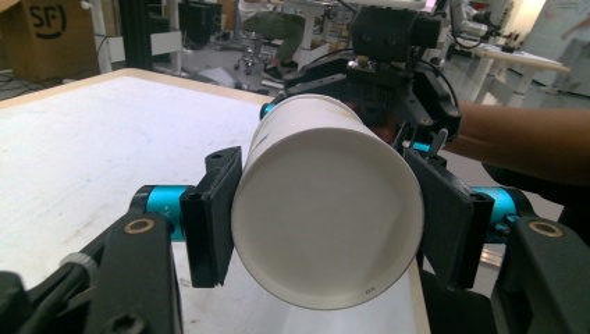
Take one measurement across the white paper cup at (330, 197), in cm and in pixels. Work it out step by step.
True span ~ 5.2 cm
Opposite edges: (255, 279), (383, 142)
Span in pixels = sqrt((383 - 255)**2 + (279 - 142)**2) = 187 px
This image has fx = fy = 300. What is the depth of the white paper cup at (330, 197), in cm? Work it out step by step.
Distance = focal length * true span / span in pixels = 300 * 5.2 / 187 = 8.3 cm
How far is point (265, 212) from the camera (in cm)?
8.2
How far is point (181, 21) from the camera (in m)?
3.593
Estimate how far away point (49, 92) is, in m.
0.474
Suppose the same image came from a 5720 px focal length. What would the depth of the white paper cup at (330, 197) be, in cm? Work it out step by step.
Distance = focal length * true span / span in pixels = 5720 * 5.2 / 187 = 159.1 cm
